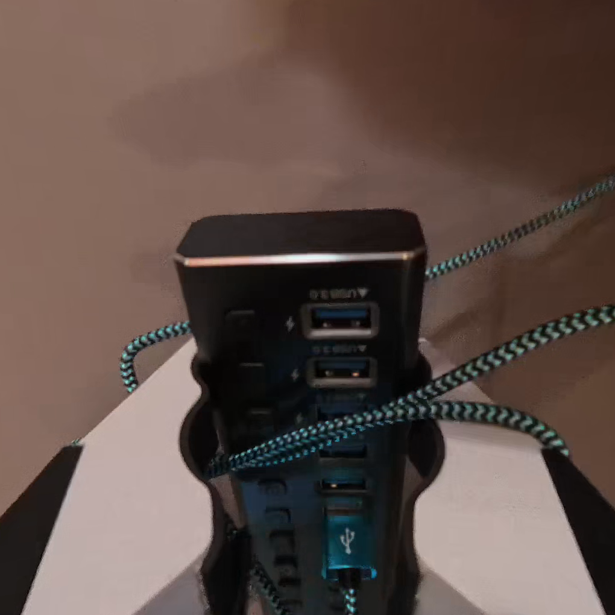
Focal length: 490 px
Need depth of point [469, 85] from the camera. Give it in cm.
15

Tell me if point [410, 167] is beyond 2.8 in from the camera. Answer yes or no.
Yes

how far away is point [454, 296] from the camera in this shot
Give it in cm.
17

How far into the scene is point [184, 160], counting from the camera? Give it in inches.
6

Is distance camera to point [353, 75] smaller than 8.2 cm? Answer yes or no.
No

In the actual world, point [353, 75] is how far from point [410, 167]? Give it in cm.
3

